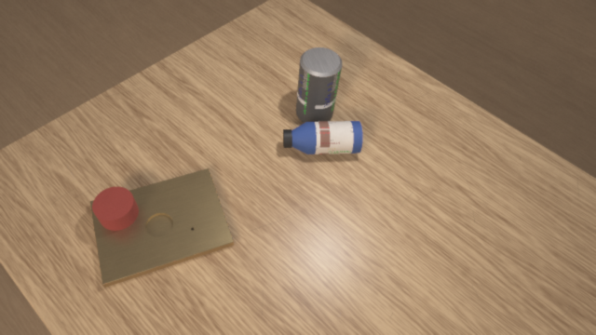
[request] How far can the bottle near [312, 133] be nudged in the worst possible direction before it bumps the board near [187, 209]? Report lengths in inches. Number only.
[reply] 4.8
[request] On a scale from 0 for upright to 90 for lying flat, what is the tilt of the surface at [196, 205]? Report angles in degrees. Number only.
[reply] 90
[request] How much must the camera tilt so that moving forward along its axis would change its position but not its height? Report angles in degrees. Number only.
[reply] 55
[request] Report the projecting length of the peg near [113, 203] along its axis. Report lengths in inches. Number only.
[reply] 1.2
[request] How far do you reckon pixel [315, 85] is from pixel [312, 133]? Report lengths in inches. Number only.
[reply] 2.9
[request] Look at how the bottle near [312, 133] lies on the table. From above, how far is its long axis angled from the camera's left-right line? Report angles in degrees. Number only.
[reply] 4
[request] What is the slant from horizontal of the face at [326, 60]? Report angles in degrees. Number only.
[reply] 0
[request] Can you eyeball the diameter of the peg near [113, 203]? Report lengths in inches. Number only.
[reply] 2.1
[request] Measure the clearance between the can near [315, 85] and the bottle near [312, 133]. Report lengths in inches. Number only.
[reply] 0.7
